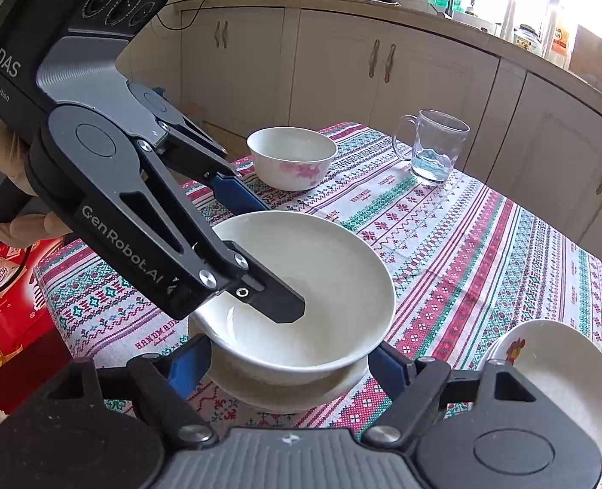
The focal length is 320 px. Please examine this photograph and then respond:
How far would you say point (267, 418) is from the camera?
0.183m

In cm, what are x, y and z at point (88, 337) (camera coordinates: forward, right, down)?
(20.6, -16.9, 7.1)

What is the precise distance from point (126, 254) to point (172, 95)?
75.49 inches

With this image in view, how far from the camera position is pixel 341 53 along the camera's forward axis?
1004mm

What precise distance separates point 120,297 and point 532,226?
55.6cm

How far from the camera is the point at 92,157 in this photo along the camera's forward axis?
0.272ft

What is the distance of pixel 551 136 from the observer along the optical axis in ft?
2.229

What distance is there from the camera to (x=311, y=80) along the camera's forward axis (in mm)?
1142

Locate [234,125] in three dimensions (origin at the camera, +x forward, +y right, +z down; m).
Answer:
(1.565, -0.341, -0.623)

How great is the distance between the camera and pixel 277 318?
147 millimetres

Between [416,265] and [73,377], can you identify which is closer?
[73,377]

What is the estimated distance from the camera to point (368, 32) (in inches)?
35.20

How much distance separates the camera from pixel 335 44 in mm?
993

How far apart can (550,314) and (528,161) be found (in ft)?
2.367

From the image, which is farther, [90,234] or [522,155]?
[522,155]

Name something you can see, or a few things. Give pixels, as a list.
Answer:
- bowl (299, 286)

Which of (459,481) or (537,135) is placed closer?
(459,481)

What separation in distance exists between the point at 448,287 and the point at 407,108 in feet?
2.834
